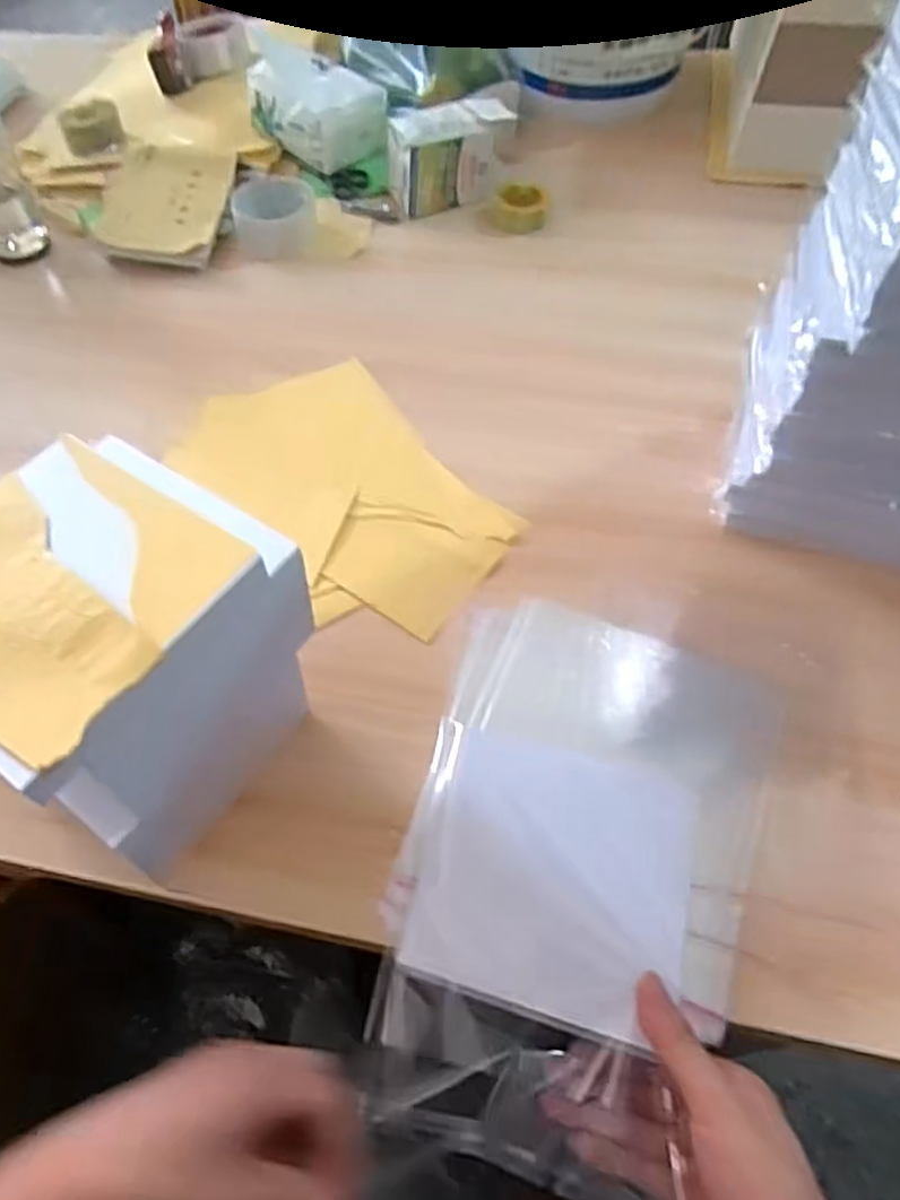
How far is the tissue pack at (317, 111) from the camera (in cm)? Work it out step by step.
Endpoints: (251, 107), (388, 107)
True size: about 16.6 cm
Apparent size = 388 - 251 = 137 px
Focal length: about 770 px
Distance = focal length * true size / apparent size = 770 * 16.6 / 137 = 93.3 cm
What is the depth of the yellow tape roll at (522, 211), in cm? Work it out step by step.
Endpoints: (489, 208), (548, 208)
True size: about 6.5 cm
Apparent size = 548 - 489 = 59 px
Distance = focal length * true size / apparent size = 770 * 6.5 / 59 = 84.8 cm
